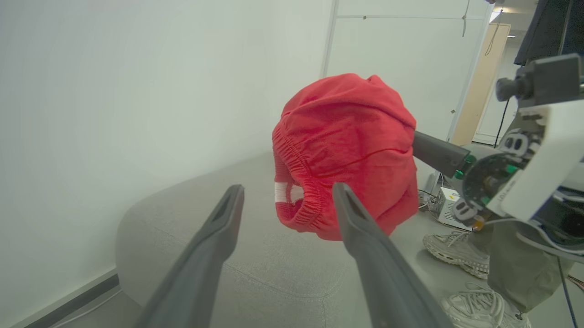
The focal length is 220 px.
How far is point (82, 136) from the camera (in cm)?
49.4
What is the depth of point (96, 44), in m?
0.463
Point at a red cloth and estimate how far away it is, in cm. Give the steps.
Position in the image: (343, 133)
Opposite edges: (275, 158), (412, 154)
Size in pixels = √((412 − 275)² + (158 − 154)²) = 137 px
Actual size ≈ 11.0 cm
Depth = focal length × actual size / size in pixels = 220 × 11.0 / 137 = 17.7 cm
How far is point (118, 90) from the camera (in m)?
0.533
